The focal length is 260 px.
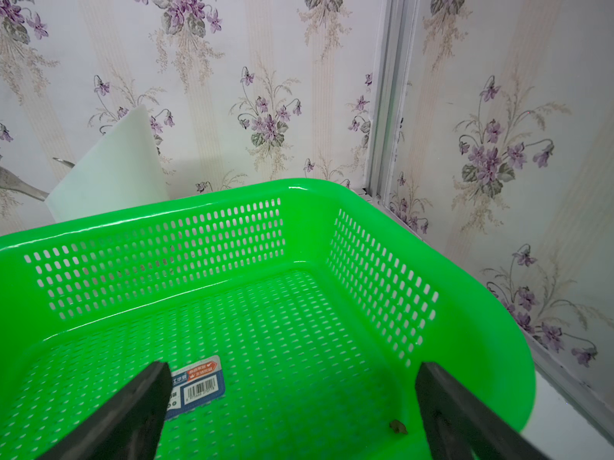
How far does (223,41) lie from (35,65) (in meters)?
0.265

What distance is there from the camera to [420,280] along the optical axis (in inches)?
7.82

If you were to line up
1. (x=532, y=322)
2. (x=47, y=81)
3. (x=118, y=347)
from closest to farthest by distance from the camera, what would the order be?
(x=118, y=347) → (x=532, y=322) → (x=47, y=81)

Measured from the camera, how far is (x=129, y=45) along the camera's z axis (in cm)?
36.3

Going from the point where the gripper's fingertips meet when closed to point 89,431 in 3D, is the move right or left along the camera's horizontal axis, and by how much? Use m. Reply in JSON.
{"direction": "left", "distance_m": 0.047}

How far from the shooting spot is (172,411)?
0.189 m

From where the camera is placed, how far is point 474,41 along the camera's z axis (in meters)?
0.318

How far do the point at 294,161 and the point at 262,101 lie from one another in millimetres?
115

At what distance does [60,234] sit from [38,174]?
0.286 m

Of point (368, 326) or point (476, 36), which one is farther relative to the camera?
point (476, 36)

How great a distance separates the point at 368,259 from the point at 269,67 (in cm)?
36.0

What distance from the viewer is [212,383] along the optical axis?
0.681ft

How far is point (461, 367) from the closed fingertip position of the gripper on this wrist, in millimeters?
128

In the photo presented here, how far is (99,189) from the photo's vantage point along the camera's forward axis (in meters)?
0.231

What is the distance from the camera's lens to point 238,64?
16.32 inches

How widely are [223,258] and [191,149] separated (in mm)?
243

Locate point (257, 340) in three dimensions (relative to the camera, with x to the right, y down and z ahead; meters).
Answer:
(-0.047, 0.098, 0.241)

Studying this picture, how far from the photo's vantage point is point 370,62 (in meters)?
0.468

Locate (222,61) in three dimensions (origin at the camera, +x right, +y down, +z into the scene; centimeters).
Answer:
(-13.8, -25.4, 40.6)

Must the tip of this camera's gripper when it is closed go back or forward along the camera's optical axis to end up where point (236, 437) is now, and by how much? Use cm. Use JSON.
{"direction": "forward", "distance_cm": 8.4}

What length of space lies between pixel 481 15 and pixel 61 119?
58.4cm

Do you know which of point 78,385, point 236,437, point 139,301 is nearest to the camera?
point 236,437

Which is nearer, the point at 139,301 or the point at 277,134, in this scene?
the point at 139,301

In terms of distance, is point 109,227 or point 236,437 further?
point 109,227

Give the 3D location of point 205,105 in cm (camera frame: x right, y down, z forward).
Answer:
(-17.1, -19.5, 41.8)

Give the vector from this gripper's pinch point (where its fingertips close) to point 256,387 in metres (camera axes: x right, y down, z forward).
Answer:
(-0.034, 0.069, 0.112)

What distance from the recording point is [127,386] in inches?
2.88
